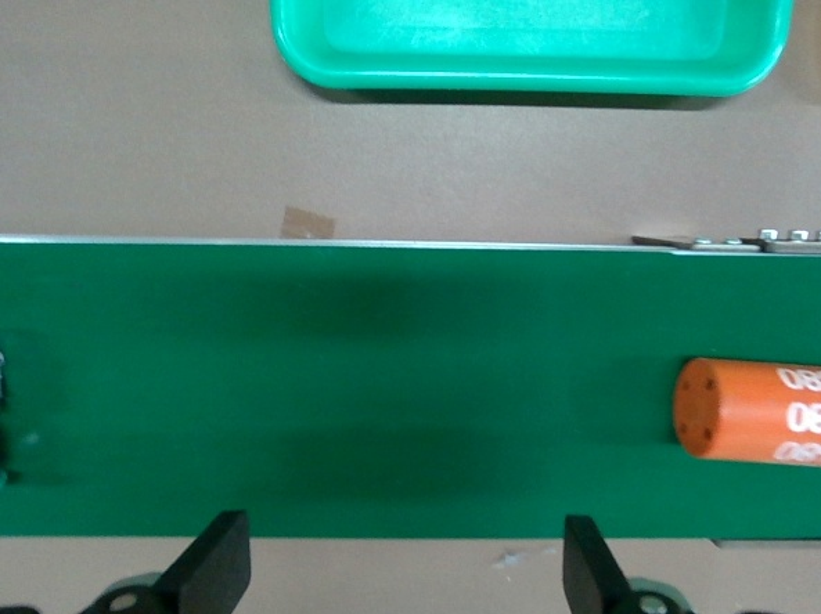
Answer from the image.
lateral move to align with the orange cylinder seen at 740,411 (m; use signs: + is right): 0.133
the orange cylinder seen at 740,411 distance along gripper axis (m): 0.059
